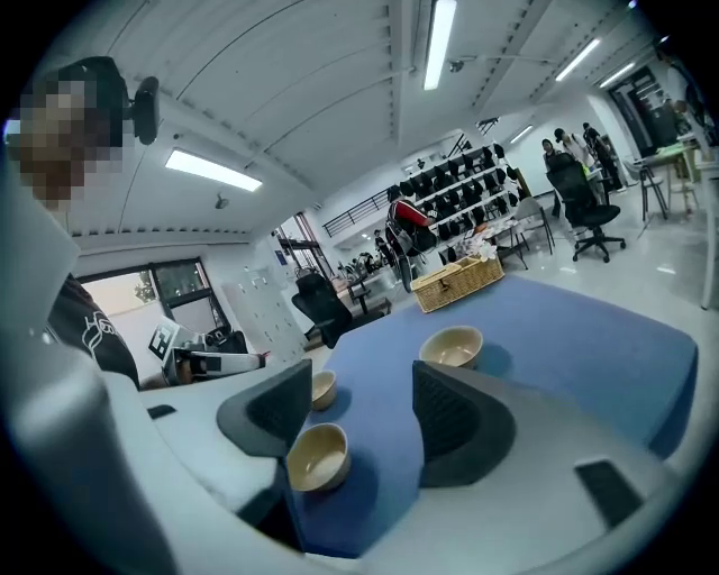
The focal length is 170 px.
What's farther from the viewpoint: the surface at <242, 234> or the surface at <274, 345>?
=> the surface at <242, 234>
What is the depth value of the surface at <235, 208>?
=> roughly 245 centimetres
What's the camera depth reading for the surface at <326, 245>?
=> roughly 569 centimetres
